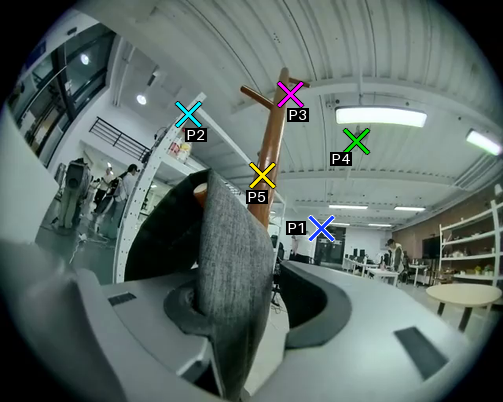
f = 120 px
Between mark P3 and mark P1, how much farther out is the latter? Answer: 4.137 m
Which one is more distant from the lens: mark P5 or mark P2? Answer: mark P2
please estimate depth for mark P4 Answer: 1.145 m
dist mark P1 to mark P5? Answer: 6.123 m
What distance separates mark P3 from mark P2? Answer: 1.153 m
